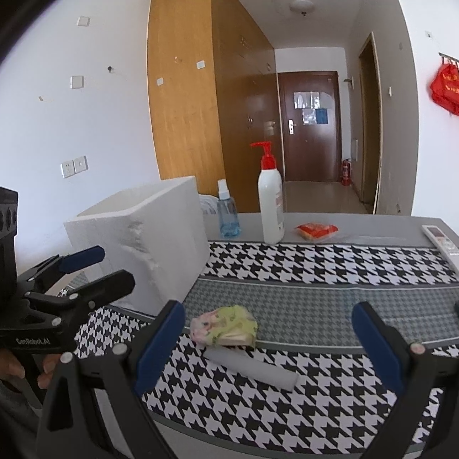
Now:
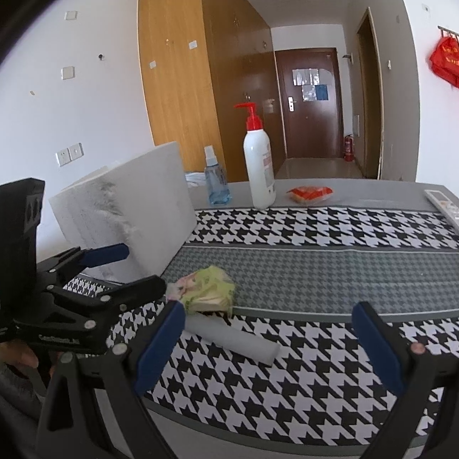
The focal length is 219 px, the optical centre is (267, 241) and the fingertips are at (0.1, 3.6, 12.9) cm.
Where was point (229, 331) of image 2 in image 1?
[252, 362]
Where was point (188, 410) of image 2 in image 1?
[220, 432]
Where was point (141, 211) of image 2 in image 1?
[163, 247]
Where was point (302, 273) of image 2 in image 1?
[313, 310]
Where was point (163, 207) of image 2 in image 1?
[182, 243]
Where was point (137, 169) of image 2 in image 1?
[161, 206]
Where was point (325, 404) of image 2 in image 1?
[338, 421]
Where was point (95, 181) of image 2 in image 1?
[121, 219]
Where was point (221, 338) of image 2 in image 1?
[245, 369]
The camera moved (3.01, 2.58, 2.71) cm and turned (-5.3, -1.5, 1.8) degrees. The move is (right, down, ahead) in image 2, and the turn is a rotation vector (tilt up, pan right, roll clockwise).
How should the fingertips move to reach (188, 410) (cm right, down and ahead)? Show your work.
Same point in image 1: (220, 432)
Lens distortion: too large to triangulate
Estimated depth ≈ 13.0 cm
Right of the camera ≈ -6.6 cm
Down from the camera ≈ 13.9 cm
From the fingertips = (right, down, depth) − fingertips = (-6.6, 13.9, 13.0) − (0.1, 3.6, 12.9) = (-6.7, 10.3, 0.1) cm
If I closed now, would that point be between the fingertips? no
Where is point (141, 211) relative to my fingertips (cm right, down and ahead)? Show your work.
Same point in image 1: (163, 247)
Lens distortion: too large to triangulate
Estimated depth ≈ 23.8 cm
Right of the camera ≈ -15.8 cm
Down from the camera ≈ -3.8 cm
From the fingertips = (right, down, depth) − fingertips = (-15.8, -3.8, 23.8) − (0.1, 3.6, 12.9) = (-15.9, -7.4, 10.9) cm
If I closed now, would that point be between the fingertips? no
